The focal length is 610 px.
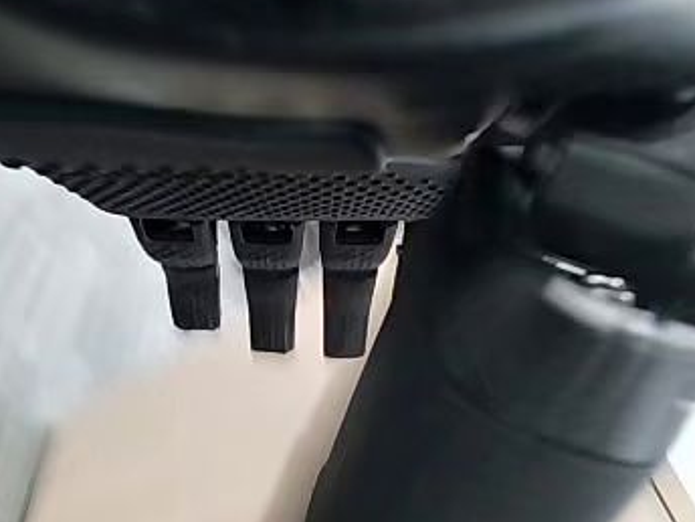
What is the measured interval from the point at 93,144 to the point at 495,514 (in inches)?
2.46

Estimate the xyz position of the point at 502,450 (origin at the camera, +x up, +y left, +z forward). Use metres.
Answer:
(-0.022, -0.018, 0.071)

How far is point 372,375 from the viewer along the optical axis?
0.085 m

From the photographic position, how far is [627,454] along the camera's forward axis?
6.7cm

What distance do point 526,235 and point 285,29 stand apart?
0.033m

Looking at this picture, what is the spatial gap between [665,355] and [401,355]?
0.096ft

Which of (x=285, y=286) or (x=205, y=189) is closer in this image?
(x=205, y=189)

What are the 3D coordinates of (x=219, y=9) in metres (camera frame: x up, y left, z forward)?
(0.020, 0.010, 0.050)

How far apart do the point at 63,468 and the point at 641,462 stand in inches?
37.58

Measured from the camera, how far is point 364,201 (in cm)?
7.9

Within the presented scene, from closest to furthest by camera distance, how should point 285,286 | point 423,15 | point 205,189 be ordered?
point 423,15
point 205,189
point 285,286

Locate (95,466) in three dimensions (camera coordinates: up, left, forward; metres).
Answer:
(-0.290, 0.355, 0.819)

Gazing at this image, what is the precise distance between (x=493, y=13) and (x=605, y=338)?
0.034 meters

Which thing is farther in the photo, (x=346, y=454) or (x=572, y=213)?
(x=346, y=454)

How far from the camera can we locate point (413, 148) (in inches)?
2.47

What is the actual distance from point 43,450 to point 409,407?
3.331 ft

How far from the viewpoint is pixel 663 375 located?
0.206 ft

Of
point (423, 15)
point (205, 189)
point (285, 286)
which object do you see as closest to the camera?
point (423, 15)

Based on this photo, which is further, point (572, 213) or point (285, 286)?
point (285, 286)

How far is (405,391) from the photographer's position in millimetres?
77

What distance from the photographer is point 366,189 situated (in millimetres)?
75

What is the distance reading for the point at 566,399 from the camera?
6.7 cm

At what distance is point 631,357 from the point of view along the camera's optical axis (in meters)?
0.064
